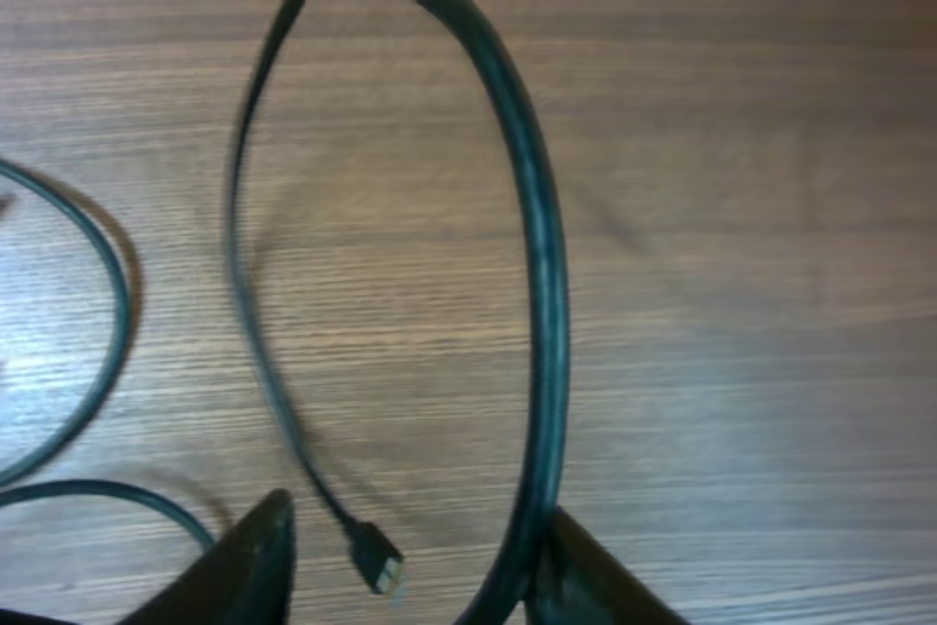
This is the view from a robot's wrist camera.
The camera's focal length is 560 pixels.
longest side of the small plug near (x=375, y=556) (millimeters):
32
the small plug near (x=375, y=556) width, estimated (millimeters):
17
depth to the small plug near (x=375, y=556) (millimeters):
233
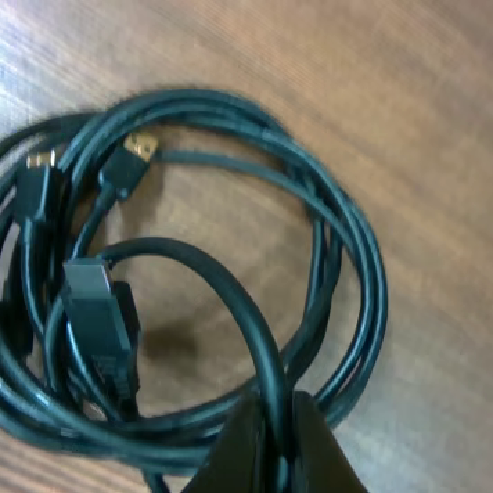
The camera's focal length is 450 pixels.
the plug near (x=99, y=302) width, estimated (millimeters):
19
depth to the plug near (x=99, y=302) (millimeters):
135
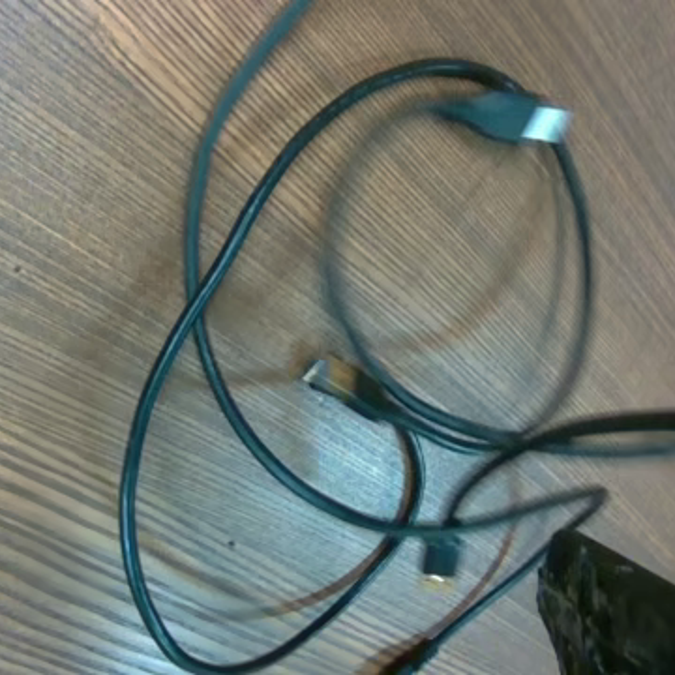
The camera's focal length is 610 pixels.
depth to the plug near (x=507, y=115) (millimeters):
264
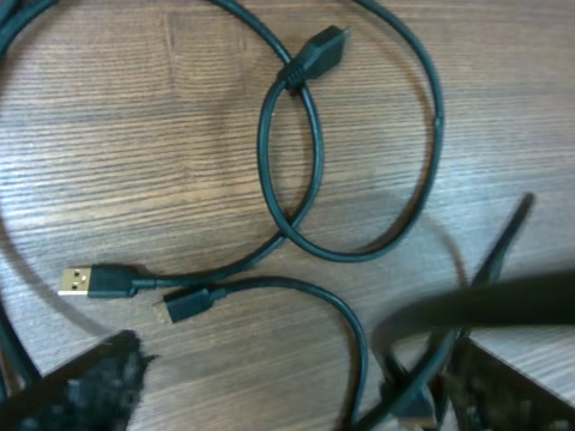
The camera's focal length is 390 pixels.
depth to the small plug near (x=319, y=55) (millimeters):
195
